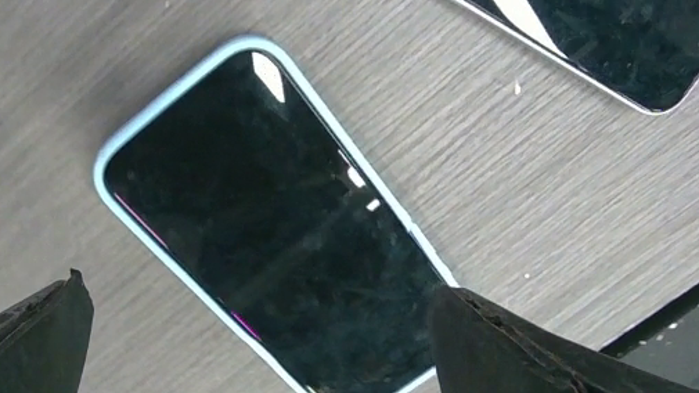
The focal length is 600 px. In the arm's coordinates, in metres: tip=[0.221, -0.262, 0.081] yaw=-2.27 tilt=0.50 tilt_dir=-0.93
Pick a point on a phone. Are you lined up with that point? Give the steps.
Phone: at (240, 183)
Spot straight below the gripper: (243, 208)
Gap right in the image ≈ -0.001 m
Gap up in the image ≈ 0.009 m
Image right, in the arm's axes = (cos(yaw), sin(yaw)) = (cos(-2.27), sin(-2.27)) = (-0.644, -0.765)
Image up, in the arm's axes = (-sin(yaw), cos(yaw)) = (0.765, -0.644)
Move = gap right × image right + gap up × image up = -0.001 × (-0.644, -0.765) + 0.009 × (0.765, -0.644) = (0.008, -0.005) m
Goal = tip + move = (0.221, -0.262) + (0.008, -0.005) = (0.229, -0.267) m
Length of the move = √(0.008² + (-0.005)²) = 0.009 m
Lined up (within 0.02 m)? 0.009 < 0.02, so yes
